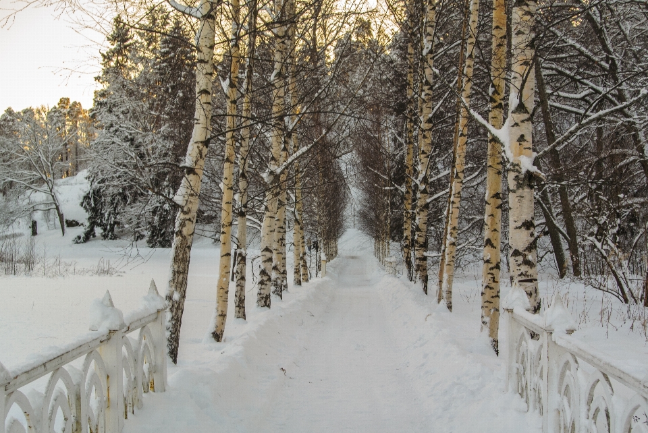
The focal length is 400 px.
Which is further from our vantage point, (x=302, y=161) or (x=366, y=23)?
(x=302, y=161)

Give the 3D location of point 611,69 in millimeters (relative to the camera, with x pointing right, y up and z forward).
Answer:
(7746, 3978, 10727)

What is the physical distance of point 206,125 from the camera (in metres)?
5.47

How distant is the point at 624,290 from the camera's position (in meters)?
8.99

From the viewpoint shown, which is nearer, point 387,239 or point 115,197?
point 387,239

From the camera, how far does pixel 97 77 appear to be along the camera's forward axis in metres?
5.28

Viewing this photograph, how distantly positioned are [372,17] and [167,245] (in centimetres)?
2889

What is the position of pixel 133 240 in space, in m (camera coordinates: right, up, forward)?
(-4.02, -0.51, 8.41)

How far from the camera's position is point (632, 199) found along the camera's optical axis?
970 cm

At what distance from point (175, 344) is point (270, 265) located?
5.04 m

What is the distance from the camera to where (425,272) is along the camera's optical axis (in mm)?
12445

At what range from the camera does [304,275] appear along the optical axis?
61.4 feet

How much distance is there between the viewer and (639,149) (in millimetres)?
10195

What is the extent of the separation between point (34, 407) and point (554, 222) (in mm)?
14107

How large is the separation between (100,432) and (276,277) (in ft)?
30.3

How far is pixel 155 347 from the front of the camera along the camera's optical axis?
12.9 ft

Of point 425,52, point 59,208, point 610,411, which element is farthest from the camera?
point 59,208

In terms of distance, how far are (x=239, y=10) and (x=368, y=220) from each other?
139 feet

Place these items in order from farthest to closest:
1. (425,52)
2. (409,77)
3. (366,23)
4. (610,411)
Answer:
1. (409,77)
2. (425,52)
3. (366,23)
4. (610,411)

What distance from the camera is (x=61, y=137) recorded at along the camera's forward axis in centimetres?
4241

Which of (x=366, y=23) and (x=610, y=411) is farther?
(x=366, y=23)

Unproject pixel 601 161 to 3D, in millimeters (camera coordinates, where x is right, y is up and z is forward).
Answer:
(7326, 1455, 10516)

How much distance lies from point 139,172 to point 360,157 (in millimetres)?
22912
